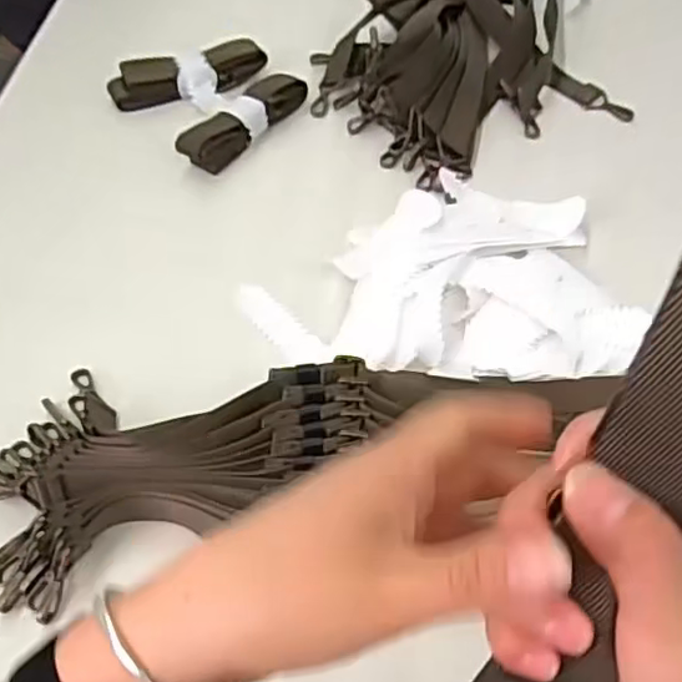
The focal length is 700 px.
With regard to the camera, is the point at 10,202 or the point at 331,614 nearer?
the point at 331,614

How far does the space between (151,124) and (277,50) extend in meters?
0.22

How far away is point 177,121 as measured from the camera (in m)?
0.95

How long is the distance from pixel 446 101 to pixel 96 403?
572 millimetres

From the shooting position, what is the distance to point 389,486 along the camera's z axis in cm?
21.0

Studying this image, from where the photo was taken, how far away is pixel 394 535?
204 mm

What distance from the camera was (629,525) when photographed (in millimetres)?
191

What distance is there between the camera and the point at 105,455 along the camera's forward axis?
0.61 metres

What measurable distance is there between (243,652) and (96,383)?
555 millimetres

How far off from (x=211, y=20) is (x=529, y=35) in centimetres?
42.8

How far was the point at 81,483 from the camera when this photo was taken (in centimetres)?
59.1

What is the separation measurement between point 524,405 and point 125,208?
2.357ft

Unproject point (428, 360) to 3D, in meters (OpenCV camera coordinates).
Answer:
(0.087, 0.027, 0.717)

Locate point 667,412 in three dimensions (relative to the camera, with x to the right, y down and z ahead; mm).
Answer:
(91, 21, 197)

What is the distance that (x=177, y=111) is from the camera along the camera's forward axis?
3.161 feet

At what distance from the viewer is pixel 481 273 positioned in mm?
762

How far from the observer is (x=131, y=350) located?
75.2cm

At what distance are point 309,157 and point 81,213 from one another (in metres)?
0.28

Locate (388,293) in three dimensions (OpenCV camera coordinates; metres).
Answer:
(0.051, -0.041, 0.787)
